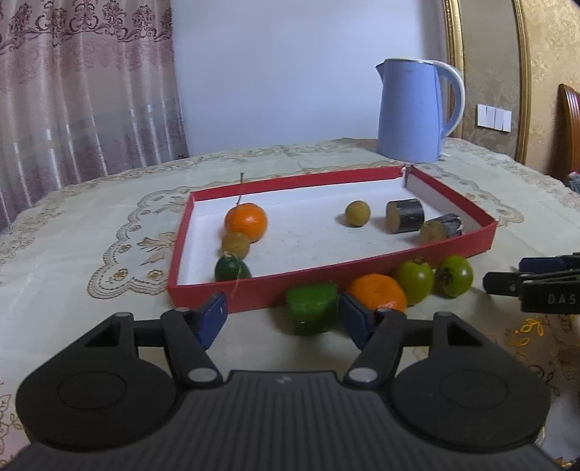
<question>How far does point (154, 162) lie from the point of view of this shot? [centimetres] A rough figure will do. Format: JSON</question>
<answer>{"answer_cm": 114}</answer>
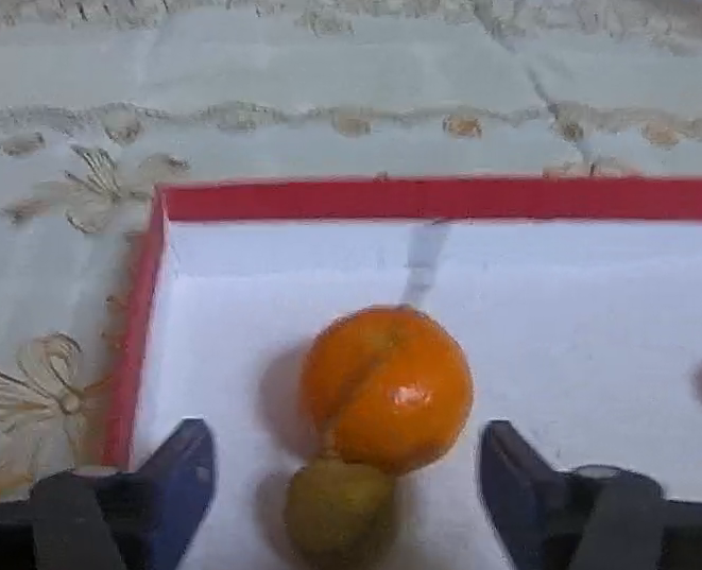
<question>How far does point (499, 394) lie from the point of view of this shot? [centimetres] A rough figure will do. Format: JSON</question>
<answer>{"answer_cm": 22}</answer>
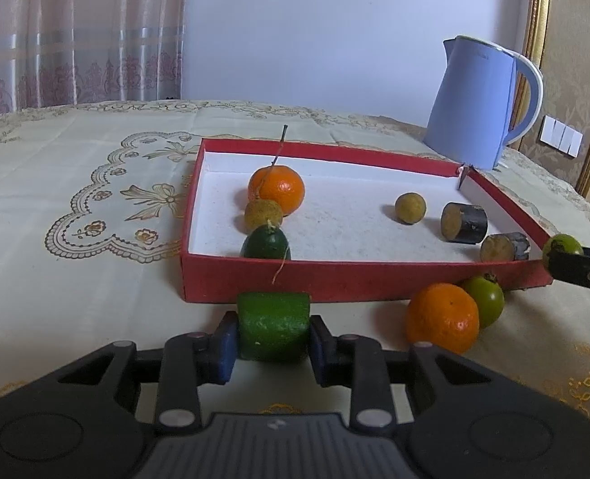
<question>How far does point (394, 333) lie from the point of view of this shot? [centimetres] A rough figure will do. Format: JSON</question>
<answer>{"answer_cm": 18}</answer>
